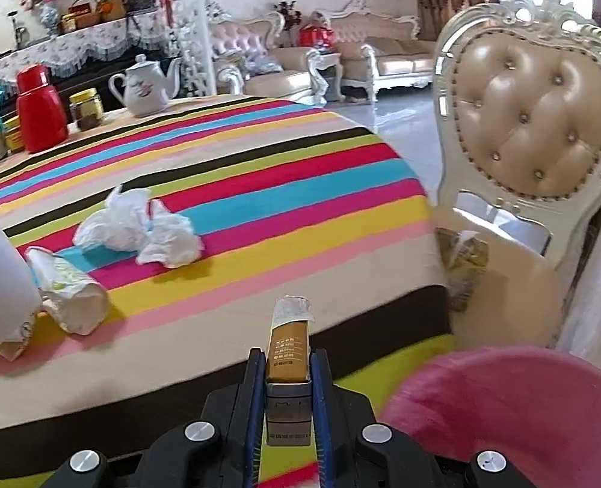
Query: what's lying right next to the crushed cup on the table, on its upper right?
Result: crumpled white tissue is lying next to the crushed cup.
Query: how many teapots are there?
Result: there is one teapot.
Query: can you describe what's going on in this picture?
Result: a gripper is holding a narrow brown and white carton in front of a table with a colorful striped cover. there's crumpled white tissue and a crushed paper cup on the table, with a red jug and a white teapot toward the back. a tufted chair and a pink container are on the right, and ornate cream seating is in the background.
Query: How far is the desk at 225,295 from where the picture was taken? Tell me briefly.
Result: Relative to the camera, the desk at 225,295 sits at a depth of 11.7 inches.
